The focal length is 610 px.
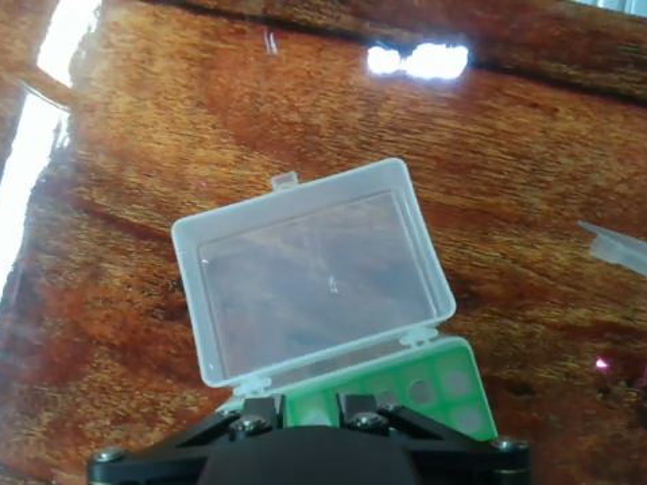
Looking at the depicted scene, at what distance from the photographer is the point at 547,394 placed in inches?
16.29

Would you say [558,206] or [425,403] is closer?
[425,403]

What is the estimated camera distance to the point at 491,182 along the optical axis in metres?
0.42

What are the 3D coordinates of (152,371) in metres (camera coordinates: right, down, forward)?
(-0.115, 0.087, 0.412)

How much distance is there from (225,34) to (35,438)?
0.995 feet

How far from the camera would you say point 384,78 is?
0.42m

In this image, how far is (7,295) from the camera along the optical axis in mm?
413

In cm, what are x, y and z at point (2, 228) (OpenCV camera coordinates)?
(-21.9, -1.0, 41.5)

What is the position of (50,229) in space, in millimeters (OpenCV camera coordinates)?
(-186, -9, 416)

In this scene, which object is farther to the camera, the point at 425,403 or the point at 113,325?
the point at 113,325

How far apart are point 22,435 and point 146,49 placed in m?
0.28

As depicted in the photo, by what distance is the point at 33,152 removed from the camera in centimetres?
41.9

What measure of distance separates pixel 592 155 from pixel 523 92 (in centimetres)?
6.4

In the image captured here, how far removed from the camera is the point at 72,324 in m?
0.41

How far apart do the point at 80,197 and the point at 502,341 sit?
0.998 feet

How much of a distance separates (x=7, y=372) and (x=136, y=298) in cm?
9.9

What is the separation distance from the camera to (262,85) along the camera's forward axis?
42.3 cm

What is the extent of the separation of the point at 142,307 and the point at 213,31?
198mm

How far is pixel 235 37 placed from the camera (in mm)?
425

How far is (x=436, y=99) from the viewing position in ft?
1.39

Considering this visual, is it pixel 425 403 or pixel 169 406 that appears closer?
pixel 425 403
